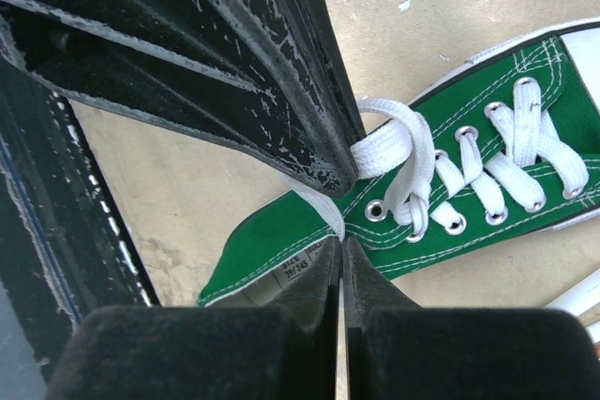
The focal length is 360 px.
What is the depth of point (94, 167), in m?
0.251
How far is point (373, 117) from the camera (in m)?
0.205
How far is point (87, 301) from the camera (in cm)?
25.8
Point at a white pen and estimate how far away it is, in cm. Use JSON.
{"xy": [599, 331], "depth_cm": 18.6}
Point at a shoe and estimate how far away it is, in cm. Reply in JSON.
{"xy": [540, 137], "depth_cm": 14.8}
